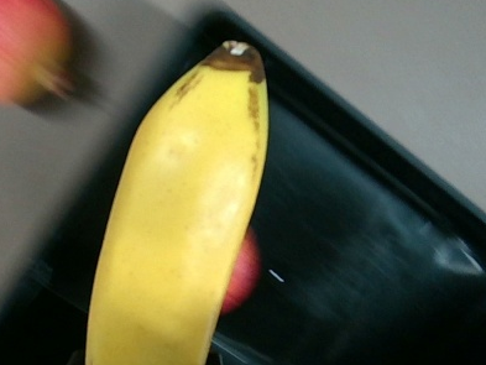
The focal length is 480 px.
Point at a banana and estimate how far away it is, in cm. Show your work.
Position in the image: (177, 271)
Edges: (100, 258), (226, 286)
Apparent size = sqrt((226 - 100)**2 + (286 - 258)**2) = 129 px
Actual size ~ 3.4 cm
Depth = focal length * actual size / apparent size = 480 * 3.4 / 129 = 12.7 cm
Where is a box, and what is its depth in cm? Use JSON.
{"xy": [395, 297], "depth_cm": 36.6}
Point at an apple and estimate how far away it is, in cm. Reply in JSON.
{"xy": [244, 271], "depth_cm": 29.0}
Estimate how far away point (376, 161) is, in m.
0.322
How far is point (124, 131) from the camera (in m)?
0.332
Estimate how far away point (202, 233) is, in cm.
11.6
